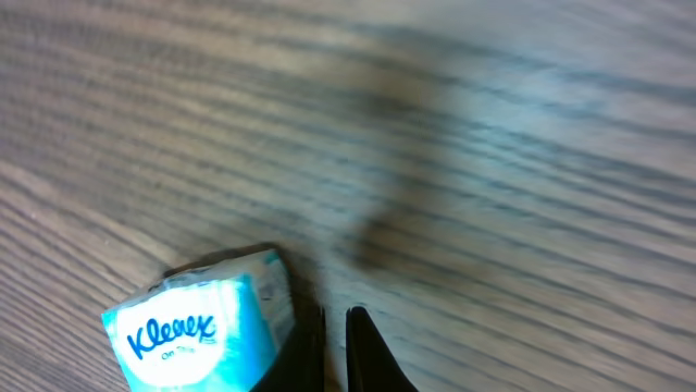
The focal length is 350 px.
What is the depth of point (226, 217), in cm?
12.2
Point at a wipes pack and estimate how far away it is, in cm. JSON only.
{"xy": [199, 330], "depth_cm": 9.7}
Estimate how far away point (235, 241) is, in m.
0.123
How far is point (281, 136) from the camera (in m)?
0.114
